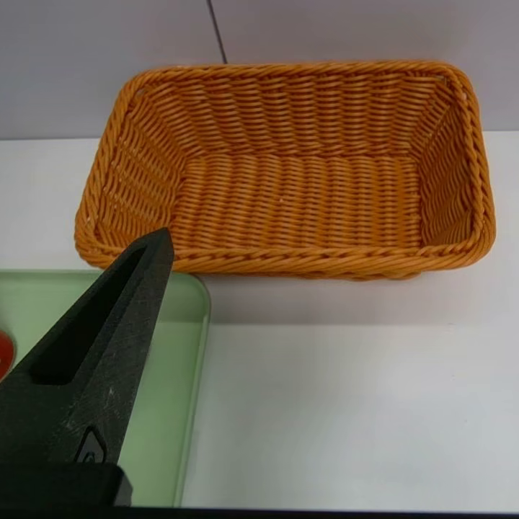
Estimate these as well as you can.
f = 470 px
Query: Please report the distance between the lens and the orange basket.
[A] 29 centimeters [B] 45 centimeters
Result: B
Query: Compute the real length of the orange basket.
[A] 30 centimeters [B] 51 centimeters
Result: A
